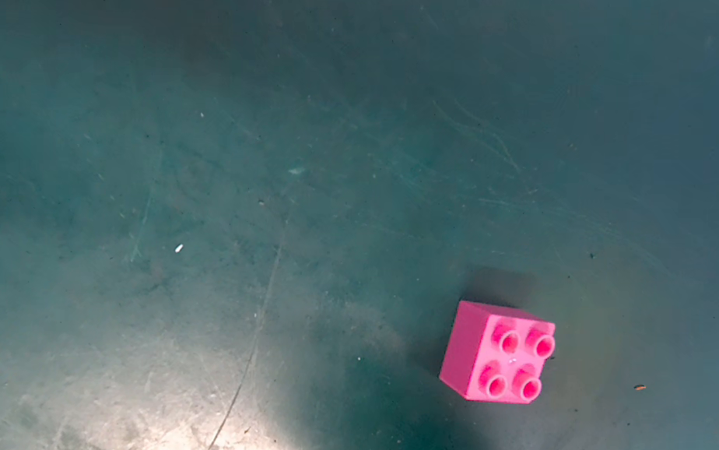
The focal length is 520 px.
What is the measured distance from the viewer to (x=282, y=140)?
0.169 m

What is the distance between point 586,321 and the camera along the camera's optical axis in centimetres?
23.8

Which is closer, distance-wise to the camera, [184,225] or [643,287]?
[184,225]

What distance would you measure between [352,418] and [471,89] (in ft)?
0.397

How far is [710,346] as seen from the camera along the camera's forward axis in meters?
0.276

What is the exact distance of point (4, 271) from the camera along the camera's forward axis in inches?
5.56

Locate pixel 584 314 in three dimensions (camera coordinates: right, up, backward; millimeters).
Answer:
(96, -38, -237)

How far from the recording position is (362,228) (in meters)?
0.186

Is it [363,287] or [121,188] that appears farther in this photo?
[363,287]

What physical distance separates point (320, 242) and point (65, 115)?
8.6 centimetres

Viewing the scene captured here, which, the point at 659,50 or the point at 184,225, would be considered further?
the point at 659,50

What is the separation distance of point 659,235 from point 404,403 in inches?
5.19

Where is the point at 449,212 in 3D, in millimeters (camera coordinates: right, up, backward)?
(32, 3, -199)

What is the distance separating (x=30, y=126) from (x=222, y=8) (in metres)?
0.062

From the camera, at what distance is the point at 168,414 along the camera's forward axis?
0.555 feet

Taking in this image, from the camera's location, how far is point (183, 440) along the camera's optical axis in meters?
0.173

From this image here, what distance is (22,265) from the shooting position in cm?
14.3
